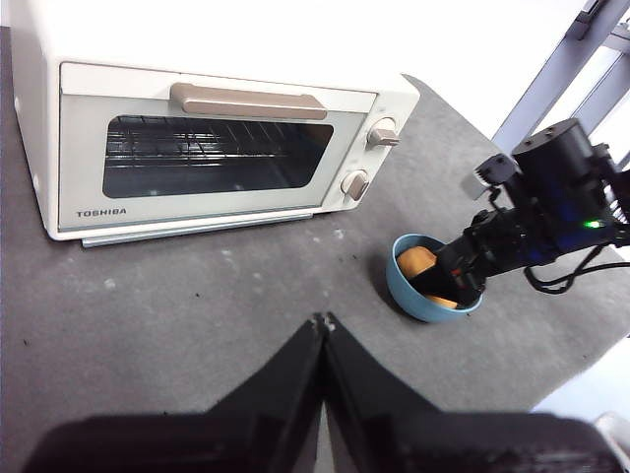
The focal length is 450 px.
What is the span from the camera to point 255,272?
1.632 ft

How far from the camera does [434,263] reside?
20.78 inches

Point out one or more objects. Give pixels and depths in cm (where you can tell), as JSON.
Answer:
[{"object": "cream Toshiba oven", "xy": [208, 148]}, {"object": "golden-brown potato", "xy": [418, 262], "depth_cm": 53.3}, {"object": "blue bowl", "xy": [409, 297], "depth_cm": 50.7}]

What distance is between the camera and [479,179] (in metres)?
0.446

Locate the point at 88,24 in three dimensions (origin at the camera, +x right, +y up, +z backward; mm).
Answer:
(-170, 155, -326)

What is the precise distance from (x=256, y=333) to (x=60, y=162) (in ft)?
0.743

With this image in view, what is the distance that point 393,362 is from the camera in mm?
483

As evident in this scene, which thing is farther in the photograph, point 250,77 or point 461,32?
point 461,32

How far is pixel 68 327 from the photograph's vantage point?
376 millimetres

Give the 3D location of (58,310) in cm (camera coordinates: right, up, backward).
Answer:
(-22.5, -6.3, -38.3)

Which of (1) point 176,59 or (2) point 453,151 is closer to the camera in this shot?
(1) point 176,59

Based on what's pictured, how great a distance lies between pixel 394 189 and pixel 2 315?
1.818ft

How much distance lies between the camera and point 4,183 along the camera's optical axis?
1.492 ft

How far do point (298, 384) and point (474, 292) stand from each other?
449 mm

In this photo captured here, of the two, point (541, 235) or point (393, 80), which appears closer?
point (541, 235)

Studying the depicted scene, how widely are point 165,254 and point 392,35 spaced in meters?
0.863

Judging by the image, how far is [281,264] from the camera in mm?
521

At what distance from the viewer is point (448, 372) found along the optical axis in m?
0.502
